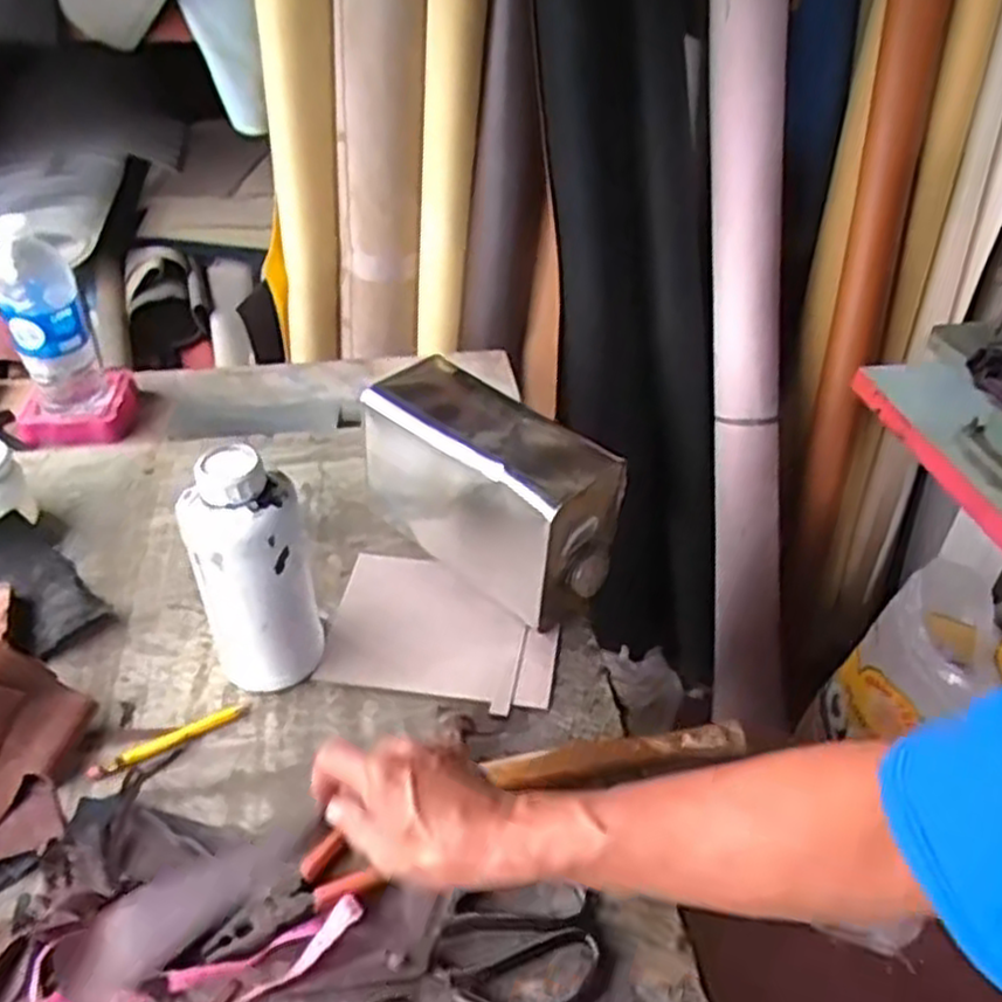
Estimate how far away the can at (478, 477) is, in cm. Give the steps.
Edges: (361, 410), (609, 564)
Real size ≈ 27.5 cm
Apparent size = sqrt((609 - 361)^2 + (564 - 410)^2) = 292 px
Focal length ≈ 890 px
Distance from the camera = focal length * real size / apparent size = 890 * 27.5 / 292 = 83.8 cm
